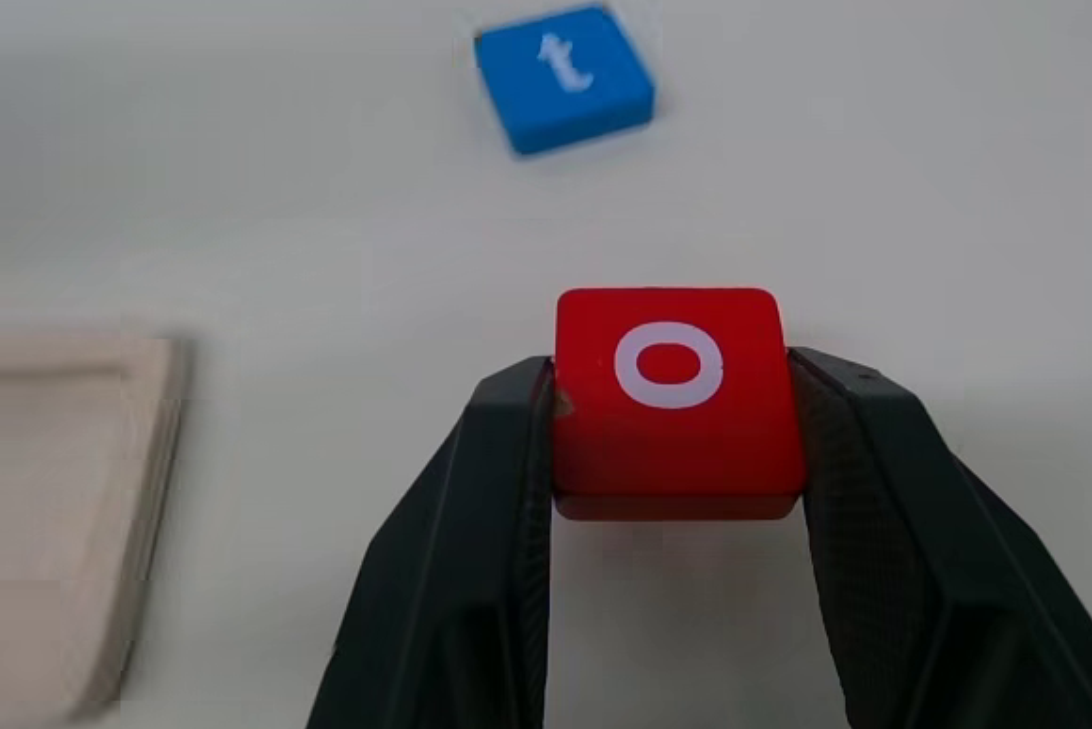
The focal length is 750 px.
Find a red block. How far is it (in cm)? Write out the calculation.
Position in the image: (674, 426)
Opposite edges: (558, 404), (793, 404)
Size in the image = 793 - 558 = 235 px
Actual size ≈ 2.9 cm
Distance = focal length × actual size / size in the image = 750 × 2.9 / 235 = 9.3 cm
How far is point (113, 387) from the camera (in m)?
0.125
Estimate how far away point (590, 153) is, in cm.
15.9
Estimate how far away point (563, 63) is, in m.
0.159
